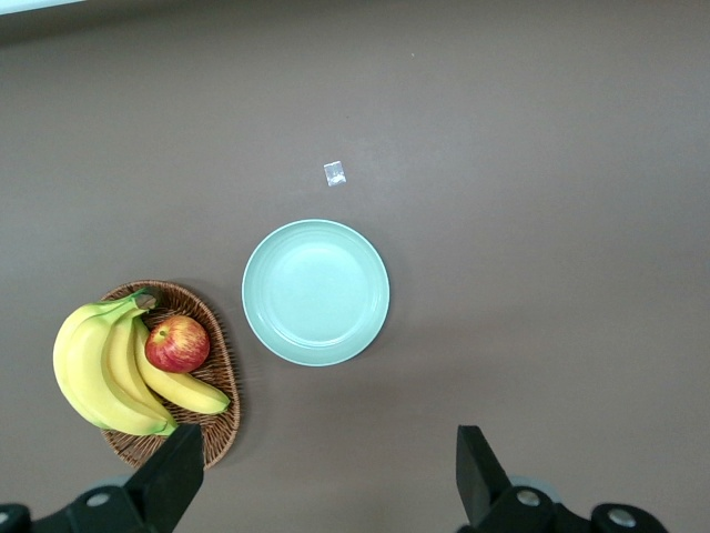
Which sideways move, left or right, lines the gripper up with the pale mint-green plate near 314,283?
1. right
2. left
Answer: 2
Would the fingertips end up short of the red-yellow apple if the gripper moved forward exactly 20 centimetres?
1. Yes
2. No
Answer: 1
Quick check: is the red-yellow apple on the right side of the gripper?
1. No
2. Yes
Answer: 1
